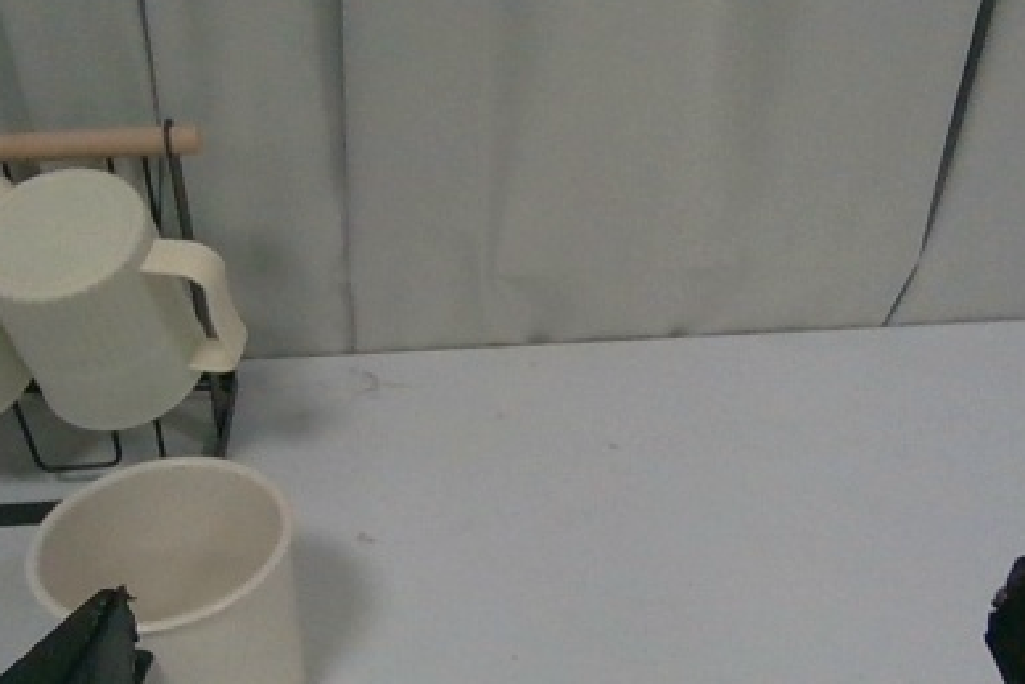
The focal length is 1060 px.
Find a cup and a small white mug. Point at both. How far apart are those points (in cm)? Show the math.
Cup: pixel (186, 532), depth ≈ 43.4 cm
Small white mug: pixel (75, 268), depth ≈ 42.2 cm
Offset across the image ≈ 11.6 cm
Depth offset = 43.4 - 42.2 = 1.2 cm
Straight-line distance = √(offset across the image² + depth offset²) = √(11.6² + 1.2²) = 11.7 cm
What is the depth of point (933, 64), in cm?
54.0
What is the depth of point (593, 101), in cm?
55.1
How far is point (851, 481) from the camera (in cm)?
53.6
